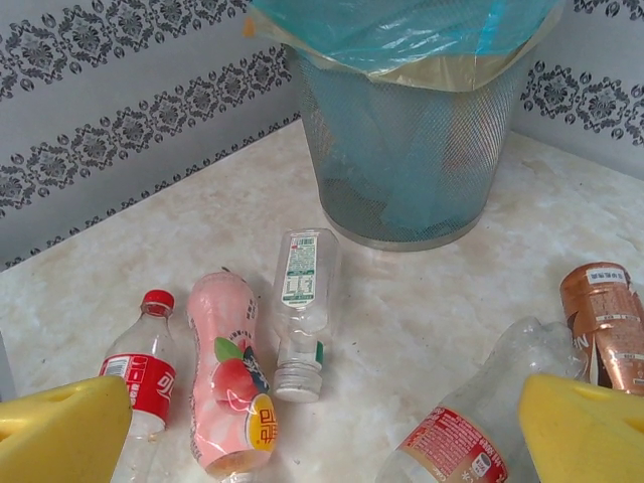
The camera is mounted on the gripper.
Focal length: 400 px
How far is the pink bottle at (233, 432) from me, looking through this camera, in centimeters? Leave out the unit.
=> 27.9
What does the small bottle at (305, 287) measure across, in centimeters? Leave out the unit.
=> 5.9
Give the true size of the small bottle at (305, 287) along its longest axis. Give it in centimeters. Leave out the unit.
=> 16.3
